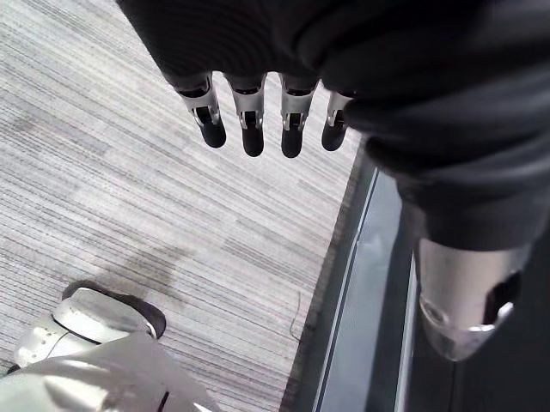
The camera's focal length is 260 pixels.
1. From the camera, how far is the spot at pixel x=153, y=326?
[A] 11.9 in
[B] 4.8 in
[C] 7.5 in
[D] 18.8 in
[D] 18.8 in
2. Give me the depth of the spot at pixel x=145, y=181.
[A] 22.3 in
[B] 11.8 in
[A] 22.3 in
3. What depth would a depth sensor at the camera report for the spot at pixel x=186, y=215?
[A] 12.3 in
[B] 22.9 in
[B] 22.9 in
4. camera to the spot at pixel x=201, y=292 longer than camera to the spot at pixel x=233, y=143?
[A] Yes
[B] No
[B] No
5. Report the depth value at the spot at pixel x=176, y=244.
[A] 22.0 in
[B] 41.8 in
[A] 22.0 in
6. How much distance lies between the spot at pixel x=201, y=292 and the spot at pixel x=153, y=326, point to point?
[A] 7.5 in
[B] 13.4 in
[C] 4.2 in
[C] 4.2 in
